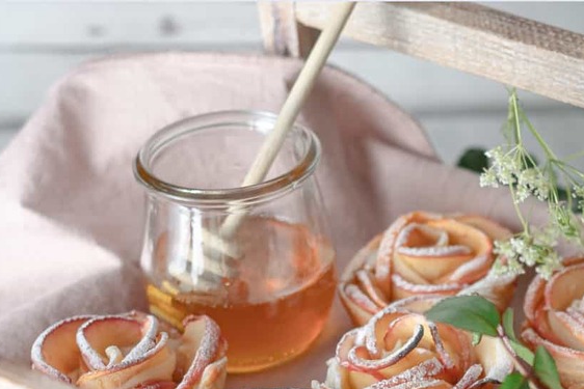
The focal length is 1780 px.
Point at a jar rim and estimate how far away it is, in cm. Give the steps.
Position in the image: (226, 193)
Opposite edges: (134, 160), (319, 156)
Apparent span = sqrt((319 - 134)^2 + (160 - 156)^2) = 185 px
Physical span: about 6.9 cm
Depth = focal length * physical span / apparent span = 1780 * 6.9 / 185 = 66.4 cm
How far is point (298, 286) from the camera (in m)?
0.66
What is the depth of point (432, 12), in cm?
68.3
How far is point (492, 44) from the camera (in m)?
0.67
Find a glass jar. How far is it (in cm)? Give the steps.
Position in the image: (236, 235)
Opposite edges: (196, 117), (280, 362)
Apparent span = sqrt((280 - 196)^2 + (362 - 117)^2) = 259 px
Physical span: about 9.7 cm
Depth = focal length * physical span / apparent span = 1780 * 9.7 / 259 = 66.7 cm
